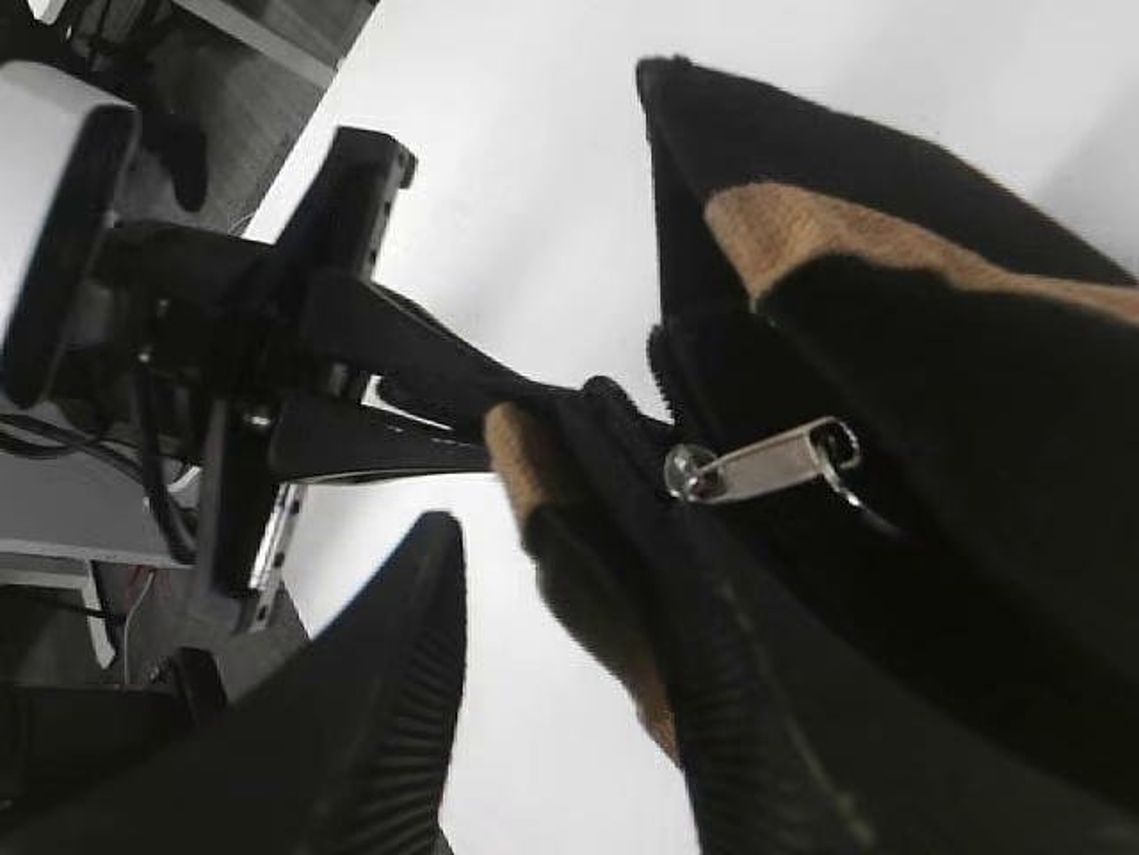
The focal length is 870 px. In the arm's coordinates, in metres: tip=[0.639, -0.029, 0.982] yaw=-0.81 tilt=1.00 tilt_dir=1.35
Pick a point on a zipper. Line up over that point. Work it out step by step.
Zipper: pixel (757, 467)
Going straight down, the gripper lands at: (639, 591)
Offset right in the image ≈ 0.021 m
Offset up in the image ≈ 0.016 m
Image right, in the arm's axes = (cos(yaw), sin(yaw)) = (cos(-0.81), sin(-0.81)) = (0.689, -0.724)
Image up, in the arm's axes = (-sin(yaw), cos(yaw)) = (0.724, 0.689)
Move = offset right × image right + offset up × image up = 0.021 × (0.689, -0.724) + 0.016 × (0.724, 0.689) = (0.026, -0.004) m
New position = tip + move = (0.639, -0.029) + (0.026, -0.004) = (0.665, -0.033) m
Length of the move = √(0.026² + (-0.004)²) = 0.026 m
Lined up already (within 0.02 m)? 0.026 ≥ 0.02, so no
